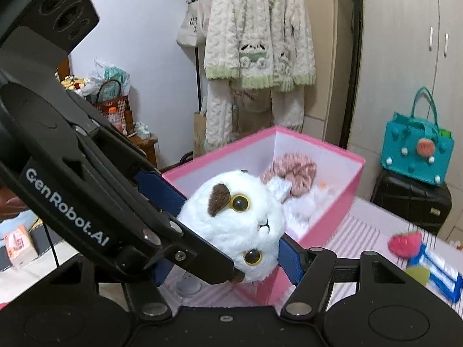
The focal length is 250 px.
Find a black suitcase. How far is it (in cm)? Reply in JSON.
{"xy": [425, 205], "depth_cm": 70.9}
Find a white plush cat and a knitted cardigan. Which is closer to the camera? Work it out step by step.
White plush cat: pixel (232, 211), depth ≈ 13.1 cm
Knitted cardigan: pixel (260, 44), depth ≈ 87.7 cm
Compare the depths: 13.1 < 87.7
Answer: white plush cat
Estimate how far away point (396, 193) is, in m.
0.79
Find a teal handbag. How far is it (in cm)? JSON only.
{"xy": [418, 148], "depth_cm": 68.3}
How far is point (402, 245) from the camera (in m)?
0.32
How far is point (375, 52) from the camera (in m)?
0.79
